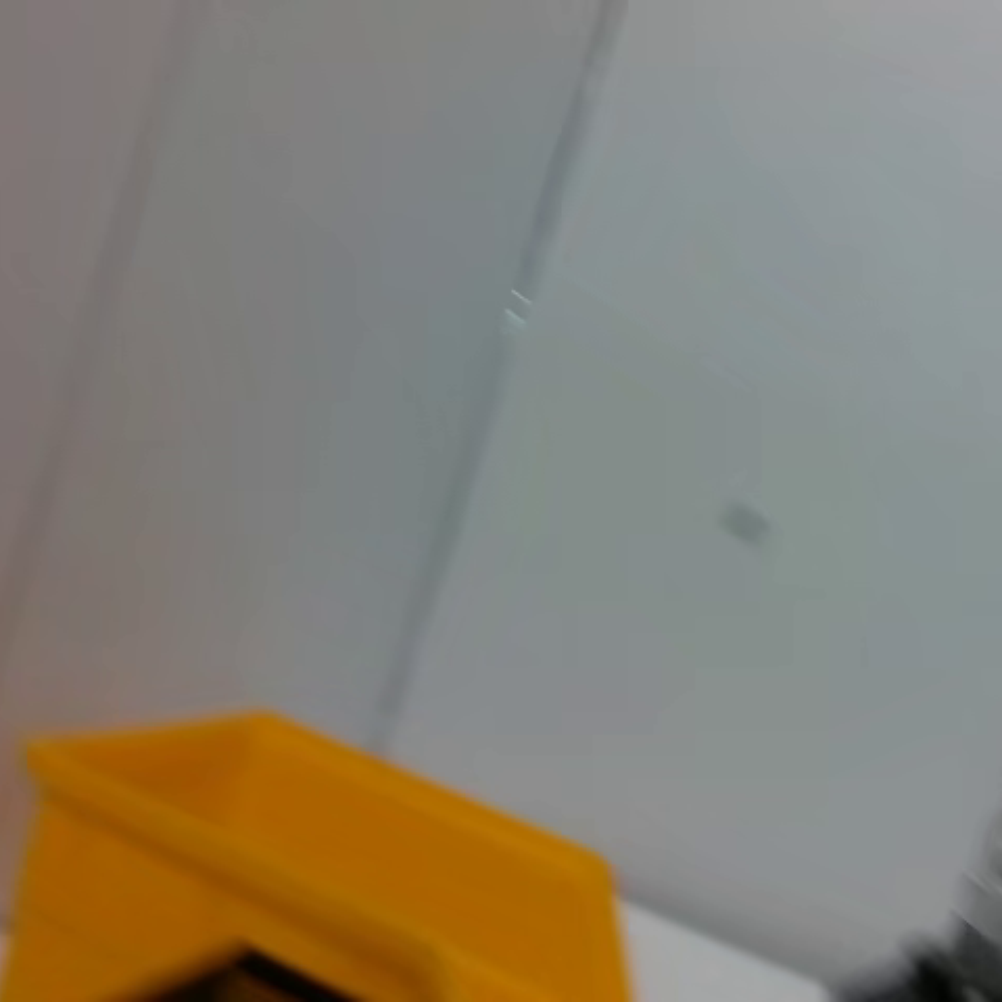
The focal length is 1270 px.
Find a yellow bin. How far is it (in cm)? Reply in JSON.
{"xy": [312, 836], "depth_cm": 55.8}
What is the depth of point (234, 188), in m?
0.567
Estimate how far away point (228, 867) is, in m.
0.424
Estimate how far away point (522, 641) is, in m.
0.880
